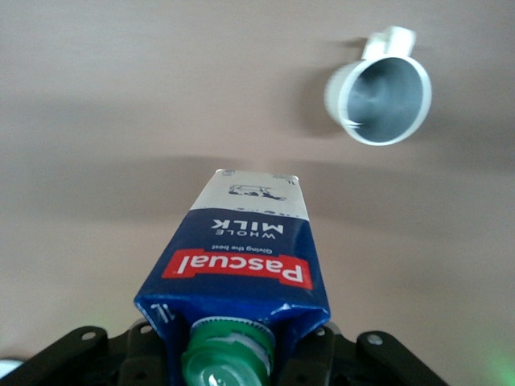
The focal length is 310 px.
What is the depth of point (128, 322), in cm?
52.1
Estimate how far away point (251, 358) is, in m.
0.10
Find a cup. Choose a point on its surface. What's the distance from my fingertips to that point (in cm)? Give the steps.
Where the fingertips would meet: at (240, 314), depth ≈ 16.4 cm
Cup: at (378, 96), depth ≈ 37.0 cm
Ahead = object depth - fingertip depth = 37.0 - 16.4 = 20.6 cm
Right of the fingertips ≈ 15.2 cm
Down from the fingertips ≈ -18.2 cm
Total distance = √(ahead² + right² + down²) = √(20.6² + 15.2² + (-18.2)²) = 31.4 cm
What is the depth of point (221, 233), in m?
0.14
